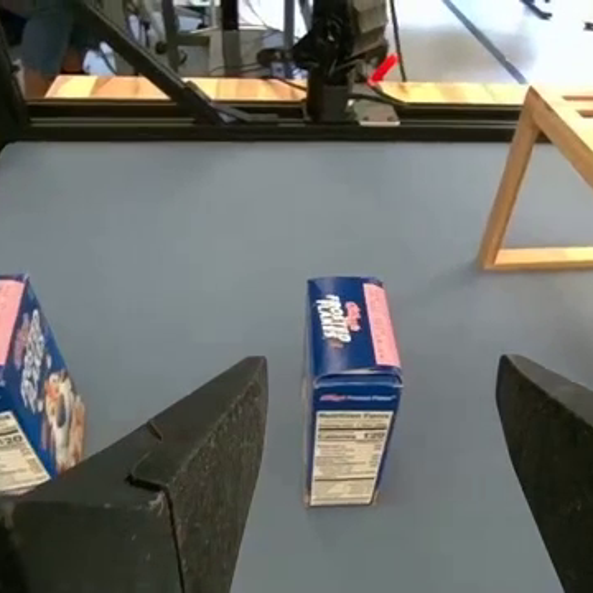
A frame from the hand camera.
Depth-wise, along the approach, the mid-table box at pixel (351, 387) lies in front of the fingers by 4.6 inches.
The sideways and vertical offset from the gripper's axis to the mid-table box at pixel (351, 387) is 0.3 inches to the left and 2.8 inches down.
